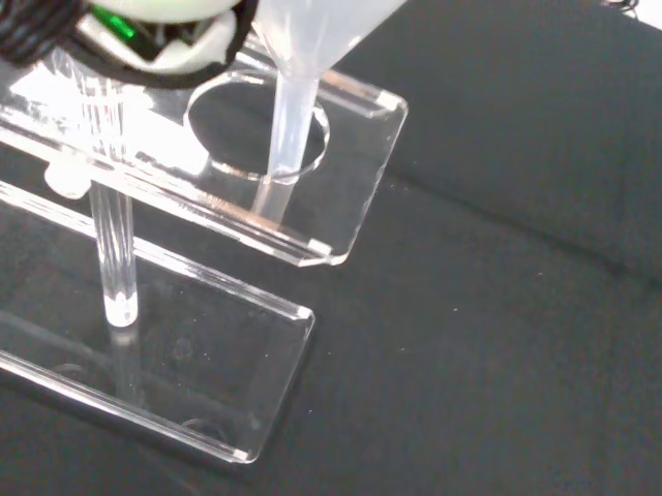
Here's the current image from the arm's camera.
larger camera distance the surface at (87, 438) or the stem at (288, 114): the surface at (87, 438)
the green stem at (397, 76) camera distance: no green stem in view
